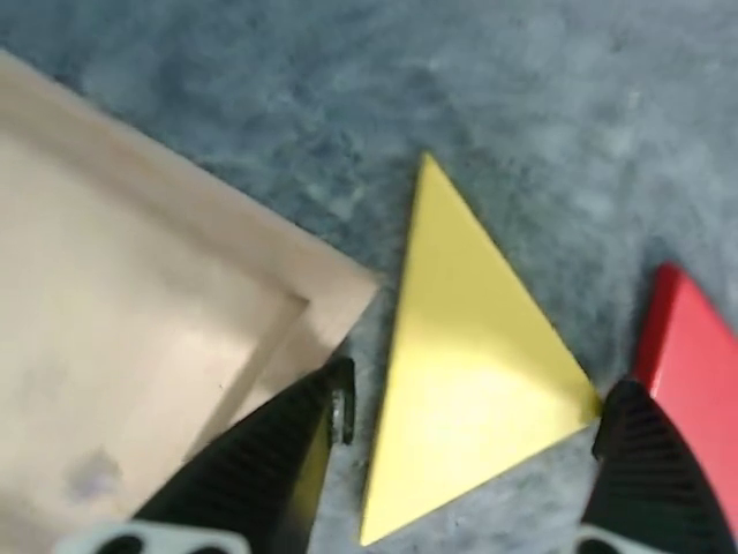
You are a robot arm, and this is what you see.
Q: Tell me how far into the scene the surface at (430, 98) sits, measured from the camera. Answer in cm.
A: ~9.8 centimeters.
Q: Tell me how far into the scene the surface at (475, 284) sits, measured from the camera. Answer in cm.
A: ~10.3 centimeters.
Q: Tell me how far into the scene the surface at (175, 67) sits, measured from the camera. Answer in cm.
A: ~9.7 centimeters.
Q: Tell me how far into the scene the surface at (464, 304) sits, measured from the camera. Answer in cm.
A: ~10.4 centimeters.
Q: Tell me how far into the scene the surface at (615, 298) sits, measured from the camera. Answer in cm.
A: ~11.3 centimeters.
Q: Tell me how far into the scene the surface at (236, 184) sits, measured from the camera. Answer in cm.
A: ~10.5 centimeters.
